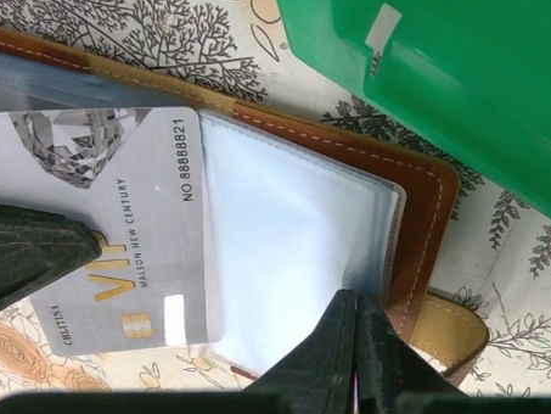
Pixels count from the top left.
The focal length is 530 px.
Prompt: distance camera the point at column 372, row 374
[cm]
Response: ~8.4 cm

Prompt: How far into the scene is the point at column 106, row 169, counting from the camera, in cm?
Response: ~14.3 cm

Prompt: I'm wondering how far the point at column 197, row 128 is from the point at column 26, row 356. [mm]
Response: ~184 mm

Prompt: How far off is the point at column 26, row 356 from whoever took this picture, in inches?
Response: ~10.4 in

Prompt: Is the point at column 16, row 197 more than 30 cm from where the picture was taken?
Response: No

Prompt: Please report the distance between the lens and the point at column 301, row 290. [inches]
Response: ~5.9 in

